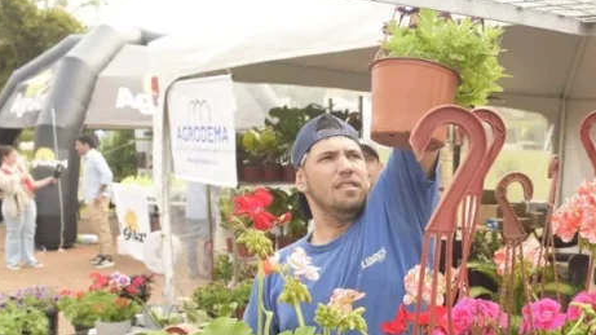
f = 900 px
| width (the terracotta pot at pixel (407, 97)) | 0.22 m |
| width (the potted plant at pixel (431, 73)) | 0.35 m |
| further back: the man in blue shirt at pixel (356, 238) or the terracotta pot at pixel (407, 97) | the man in blue shirt |
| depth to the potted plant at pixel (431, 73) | 1.95 m |
